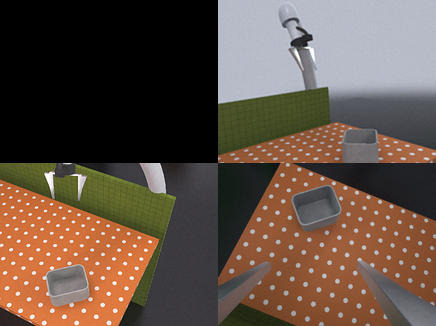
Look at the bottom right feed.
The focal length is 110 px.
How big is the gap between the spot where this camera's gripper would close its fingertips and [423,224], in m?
0.59

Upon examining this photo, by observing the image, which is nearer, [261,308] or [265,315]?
[261,308]

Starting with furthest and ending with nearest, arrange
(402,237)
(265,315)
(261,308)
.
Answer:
1. (265,315)
2. (402,237)
3. (261,308)

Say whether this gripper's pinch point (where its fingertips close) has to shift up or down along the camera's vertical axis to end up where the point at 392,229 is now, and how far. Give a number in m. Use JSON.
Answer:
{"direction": "up", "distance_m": 0.087}

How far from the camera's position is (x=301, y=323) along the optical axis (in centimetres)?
40.1

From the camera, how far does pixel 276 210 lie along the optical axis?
1.494 feet

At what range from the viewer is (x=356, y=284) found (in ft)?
1.42

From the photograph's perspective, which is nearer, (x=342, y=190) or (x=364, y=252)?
(x=364, y=252)

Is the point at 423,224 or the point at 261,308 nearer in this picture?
the point at 261,308

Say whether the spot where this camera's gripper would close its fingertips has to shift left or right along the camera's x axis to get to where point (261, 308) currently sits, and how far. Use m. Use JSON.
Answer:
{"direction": "left", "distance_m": 0.233}

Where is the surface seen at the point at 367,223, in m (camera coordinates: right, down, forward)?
(0.178, -0.092, 0.469)

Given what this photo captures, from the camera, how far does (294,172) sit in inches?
19.05

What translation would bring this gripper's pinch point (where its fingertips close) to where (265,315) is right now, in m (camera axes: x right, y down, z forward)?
(-0.275, 0.312, 0.394)

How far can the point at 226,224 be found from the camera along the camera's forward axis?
1.34 meters

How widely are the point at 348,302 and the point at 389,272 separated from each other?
0.21 m

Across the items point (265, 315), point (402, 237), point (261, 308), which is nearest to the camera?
point (261, 308)

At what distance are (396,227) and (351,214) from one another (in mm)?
207

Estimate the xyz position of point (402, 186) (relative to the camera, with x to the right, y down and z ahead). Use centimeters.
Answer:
(109.4, -83.9, 155.1)

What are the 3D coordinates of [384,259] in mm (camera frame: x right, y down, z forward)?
(240, 62, 451)

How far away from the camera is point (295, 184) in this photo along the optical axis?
0.48 metres

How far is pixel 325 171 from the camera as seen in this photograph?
1.52m

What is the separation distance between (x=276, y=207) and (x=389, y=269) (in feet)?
1.79

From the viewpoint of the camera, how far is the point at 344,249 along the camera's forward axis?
448 mm

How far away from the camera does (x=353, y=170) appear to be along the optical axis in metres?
1.54

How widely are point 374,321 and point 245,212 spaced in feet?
5.59

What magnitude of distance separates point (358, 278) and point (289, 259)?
29.0cm

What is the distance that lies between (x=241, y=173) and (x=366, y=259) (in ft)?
6.38
